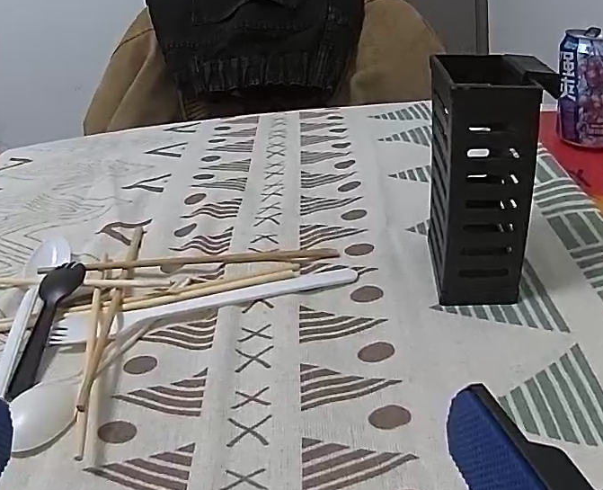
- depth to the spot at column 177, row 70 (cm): 69
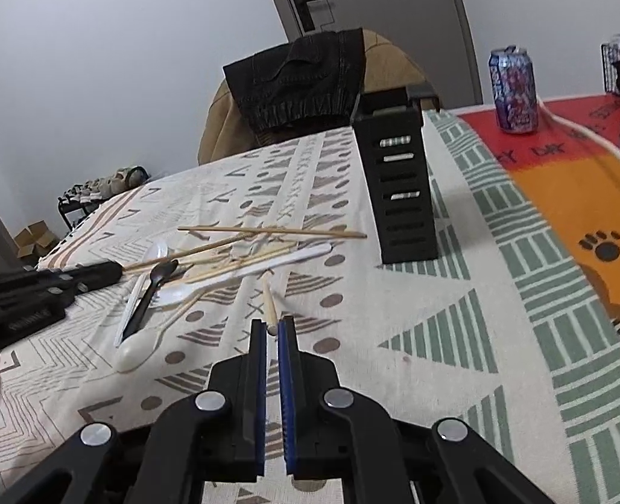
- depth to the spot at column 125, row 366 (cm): 27
